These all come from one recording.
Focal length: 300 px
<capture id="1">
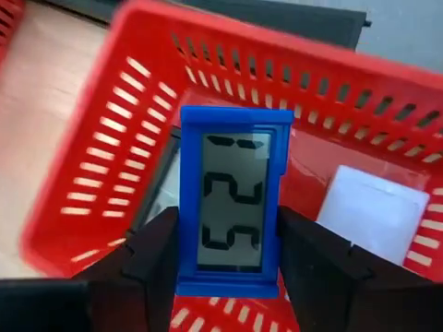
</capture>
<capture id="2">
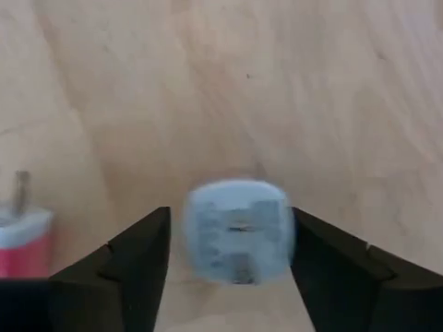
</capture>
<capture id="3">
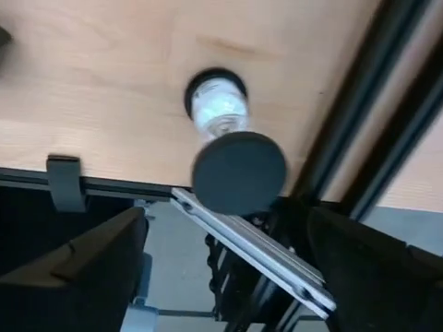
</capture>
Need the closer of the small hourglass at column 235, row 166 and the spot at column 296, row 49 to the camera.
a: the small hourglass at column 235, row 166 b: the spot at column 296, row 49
a
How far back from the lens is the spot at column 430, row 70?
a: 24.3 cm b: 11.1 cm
a
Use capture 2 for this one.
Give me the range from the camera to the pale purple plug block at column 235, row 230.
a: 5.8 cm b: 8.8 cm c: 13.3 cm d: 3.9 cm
b
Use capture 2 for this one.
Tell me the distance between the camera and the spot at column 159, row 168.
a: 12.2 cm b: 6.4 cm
a
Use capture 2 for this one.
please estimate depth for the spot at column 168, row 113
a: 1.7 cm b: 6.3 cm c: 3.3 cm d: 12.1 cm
d
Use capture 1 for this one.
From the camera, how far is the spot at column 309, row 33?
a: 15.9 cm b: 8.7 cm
a
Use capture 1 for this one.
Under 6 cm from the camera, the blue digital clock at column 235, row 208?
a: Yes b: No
b
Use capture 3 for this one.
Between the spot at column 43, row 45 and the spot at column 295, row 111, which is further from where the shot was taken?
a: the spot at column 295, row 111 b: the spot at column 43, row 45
a
